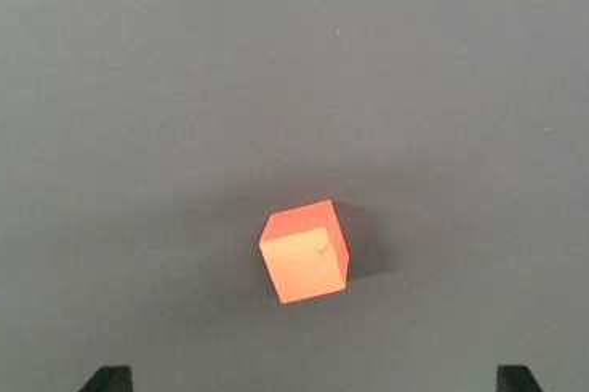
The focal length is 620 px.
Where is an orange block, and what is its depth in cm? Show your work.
Pixel: (301, 245)
Endpoints: (294, 210), (315, 295)
Size in pixels = √((315 − 294)² + (295 − 210)²) = 88 px
True size ≈ 8.0 cm
Distance = focal length × true size / size in pixels = 620 × 8.0 / 88 = 56.4 cm
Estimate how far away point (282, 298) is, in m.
0.549
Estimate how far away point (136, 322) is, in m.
0.634
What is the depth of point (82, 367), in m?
0.656
